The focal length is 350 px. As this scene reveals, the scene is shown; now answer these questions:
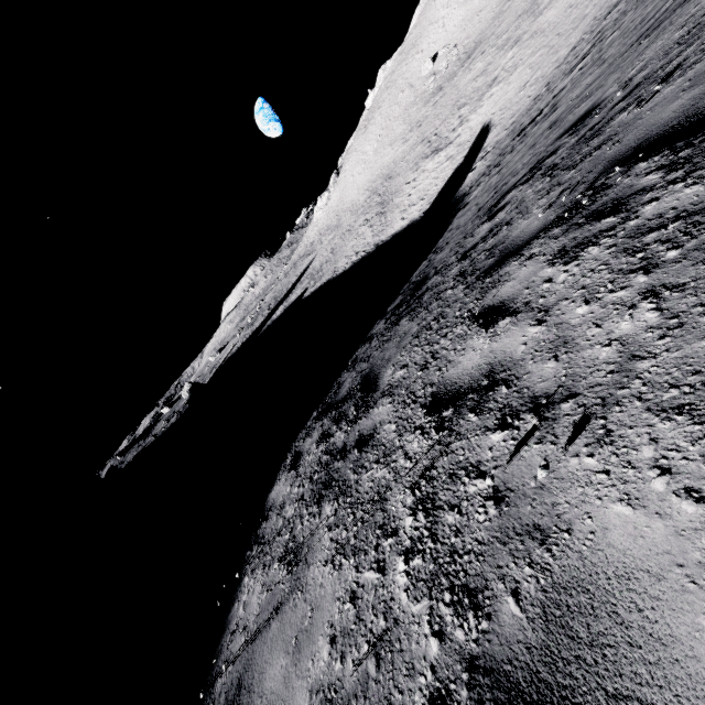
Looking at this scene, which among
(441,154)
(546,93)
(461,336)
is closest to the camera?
(461,336)

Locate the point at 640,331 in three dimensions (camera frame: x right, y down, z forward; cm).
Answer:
(156, -12, 191)

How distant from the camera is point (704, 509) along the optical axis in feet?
4.00

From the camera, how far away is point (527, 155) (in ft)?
29.8

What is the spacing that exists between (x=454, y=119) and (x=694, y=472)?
145 feet

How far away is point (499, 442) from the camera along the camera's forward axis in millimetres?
2262

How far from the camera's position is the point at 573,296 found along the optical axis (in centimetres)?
259

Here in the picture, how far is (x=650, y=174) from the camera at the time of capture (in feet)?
9.23

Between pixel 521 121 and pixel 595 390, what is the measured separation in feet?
75.0

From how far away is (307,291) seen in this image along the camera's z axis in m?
55.0

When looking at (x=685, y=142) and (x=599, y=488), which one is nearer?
(x=599, y=488)

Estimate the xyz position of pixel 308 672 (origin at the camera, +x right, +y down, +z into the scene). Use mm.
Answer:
(-285, 2098, 2311)

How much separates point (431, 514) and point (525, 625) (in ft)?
3.04

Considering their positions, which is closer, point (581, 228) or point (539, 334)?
point (539, 334)

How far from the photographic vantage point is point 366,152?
69.0 meters

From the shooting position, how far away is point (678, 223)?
7.29ft

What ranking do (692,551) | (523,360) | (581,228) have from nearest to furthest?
(692,551) < (523,360) < (581,228)

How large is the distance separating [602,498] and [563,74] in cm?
2143

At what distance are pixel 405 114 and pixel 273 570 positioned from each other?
227 ft

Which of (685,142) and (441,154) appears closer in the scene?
(685,142)

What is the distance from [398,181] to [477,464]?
47207 mm

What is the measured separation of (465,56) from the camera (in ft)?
154

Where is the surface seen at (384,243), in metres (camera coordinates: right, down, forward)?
(3.28, -10.95, 35.56)
